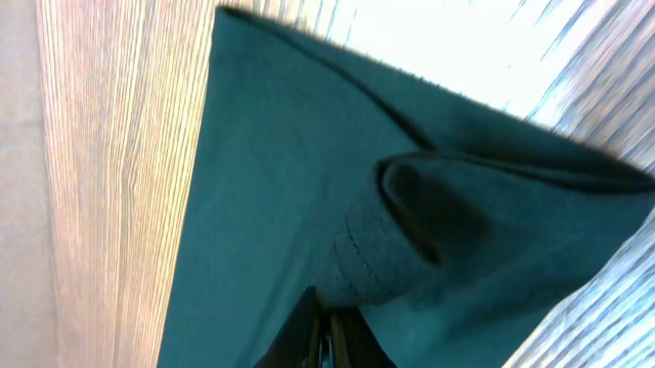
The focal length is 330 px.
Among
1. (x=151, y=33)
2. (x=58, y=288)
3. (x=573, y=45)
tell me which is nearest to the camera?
(x=573, y=45)

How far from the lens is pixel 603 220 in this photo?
0.116 meters

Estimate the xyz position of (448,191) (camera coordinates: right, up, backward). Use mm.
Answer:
(52, -4, -139)

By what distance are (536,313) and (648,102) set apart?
8.9cm

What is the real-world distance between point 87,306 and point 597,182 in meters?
0.538

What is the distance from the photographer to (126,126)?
0.275 m

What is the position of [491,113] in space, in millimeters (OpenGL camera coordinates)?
(65, 27, -129)

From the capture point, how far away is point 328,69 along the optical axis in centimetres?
16.2

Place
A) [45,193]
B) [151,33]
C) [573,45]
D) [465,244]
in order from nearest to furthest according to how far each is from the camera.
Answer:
[573,45] < [465,244] < [151,33] < [45,193]

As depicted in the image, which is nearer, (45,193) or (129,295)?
(129,295)

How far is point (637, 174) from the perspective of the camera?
11.1 centimetres

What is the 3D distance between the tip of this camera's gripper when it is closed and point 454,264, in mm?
76

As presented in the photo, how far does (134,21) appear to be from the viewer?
0.773 feet

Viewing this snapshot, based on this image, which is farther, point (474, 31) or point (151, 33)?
point (151, 33)

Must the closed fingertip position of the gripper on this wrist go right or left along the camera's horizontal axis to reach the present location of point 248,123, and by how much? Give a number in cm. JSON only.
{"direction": "left", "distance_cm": 4.5}

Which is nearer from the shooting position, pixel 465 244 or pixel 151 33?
pixel 465 244

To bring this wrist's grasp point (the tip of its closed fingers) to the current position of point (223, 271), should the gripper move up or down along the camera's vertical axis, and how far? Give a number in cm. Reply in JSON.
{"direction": "down", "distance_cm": 3.1}

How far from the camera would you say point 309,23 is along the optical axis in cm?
16.3

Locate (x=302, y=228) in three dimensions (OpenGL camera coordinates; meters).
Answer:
(-0.013, -0.027, -0.193)

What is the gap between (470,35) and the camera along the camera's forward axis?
0.419ft

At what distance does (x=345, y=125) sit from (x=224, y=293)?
16.9cm

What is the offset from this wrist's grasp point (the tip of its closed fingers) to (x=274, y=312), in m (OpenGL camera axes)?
(-0.034, -0.054, -0.131)

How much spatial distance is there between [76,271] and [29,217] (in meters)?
0.087

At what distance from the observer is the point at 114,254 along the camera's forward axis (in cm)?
34.8

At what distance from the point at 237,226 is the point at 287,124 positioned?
0.084 m

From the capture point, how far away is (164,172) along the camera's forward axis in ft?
0.858
